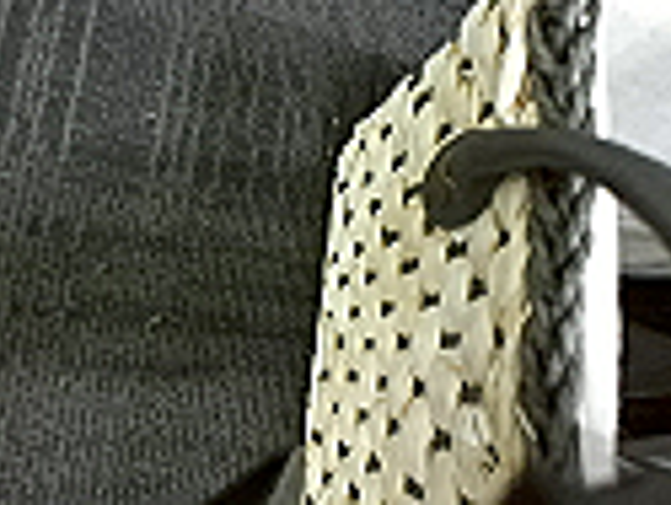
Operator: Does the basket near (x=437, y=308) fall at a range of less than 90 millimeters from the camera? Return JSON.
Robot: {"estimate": false}
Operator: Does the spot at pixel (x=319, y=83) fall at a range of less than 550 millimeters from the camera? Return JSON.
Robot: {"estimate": true}
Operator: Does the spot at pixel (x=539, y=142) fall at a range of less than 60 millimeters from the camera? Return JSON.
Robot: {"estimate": false}
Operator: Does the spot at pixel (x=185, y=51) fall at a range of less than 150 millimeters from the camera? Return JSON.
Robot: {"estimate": false}
